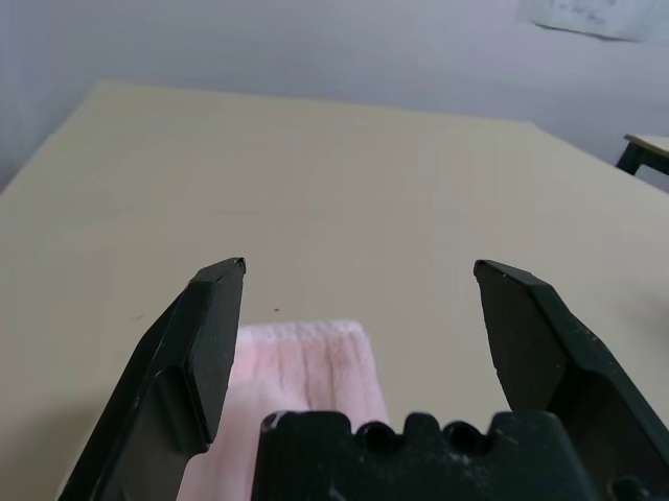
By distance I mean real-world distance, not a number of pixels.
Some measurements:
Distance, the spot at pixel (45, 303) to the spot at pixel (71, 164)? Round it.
11 inches
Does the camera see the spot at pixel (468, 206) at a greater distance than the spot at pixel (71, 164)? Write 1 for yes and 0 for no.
1
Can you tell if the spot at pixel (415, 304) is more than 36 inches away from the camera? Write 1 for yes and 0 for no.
0
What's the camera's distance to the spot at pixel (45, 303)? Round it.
13 inches
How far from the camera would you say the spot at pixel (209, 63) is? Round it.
43 inches
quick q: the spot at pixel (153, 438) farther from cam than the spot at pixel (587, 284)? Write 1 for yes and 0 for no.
0
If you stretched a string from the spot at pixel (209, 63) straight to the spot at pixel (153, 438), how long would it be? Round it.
47 inches
